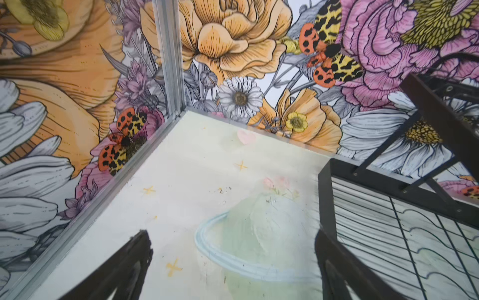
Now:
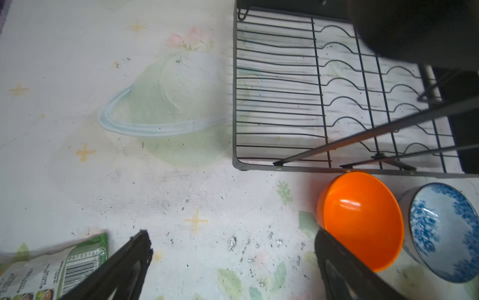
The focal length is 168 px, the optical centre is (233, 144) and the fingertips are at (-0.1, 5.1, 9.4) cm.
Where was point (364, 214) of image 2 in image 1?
out of view
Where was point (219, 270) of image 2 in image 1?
out of view
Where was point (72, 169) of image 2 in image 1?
[157, 282]
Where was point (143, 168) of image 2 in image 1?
out of view
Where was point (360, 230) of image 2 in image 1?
out of view
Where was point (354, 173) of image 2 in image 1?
out of view
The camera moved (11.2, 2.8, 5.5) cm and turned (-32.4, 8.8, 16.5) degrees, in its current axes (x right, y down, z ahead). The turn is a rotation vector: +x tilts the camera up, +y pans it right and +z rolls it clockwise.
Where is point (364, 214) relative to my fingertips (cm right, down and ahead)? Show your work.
Match in image 1: out of view, so can't triangulate
Estimated depth ≈ 25.4 cm
Right of the camera ≈ 19.8 cm
Down from the camera ≈ 9.9 cm
Offset = (right, down, depth) − fingertips = (19.8, 9.9, 25.4) − (-0.1, 5.1, 9.4) = (19.9, 4.8, 16.0) cm
Between the fingers? no
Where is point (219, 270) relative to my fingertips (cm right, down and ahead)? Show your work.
Match in image 1: out of view, so can't triangulate
Estimated depth ≈ 23.2 cm
Right of the camera ≈ -1.9 cm
Down from the camera ≈ 16.3 cm
Offset = (right, down, depth) − fingertips = (-1.9, 16.3, 23.2) − (-0.1, 5.1, 9.4) = (-1.8, 11.2, 13.8) cm
Between the fingers? no
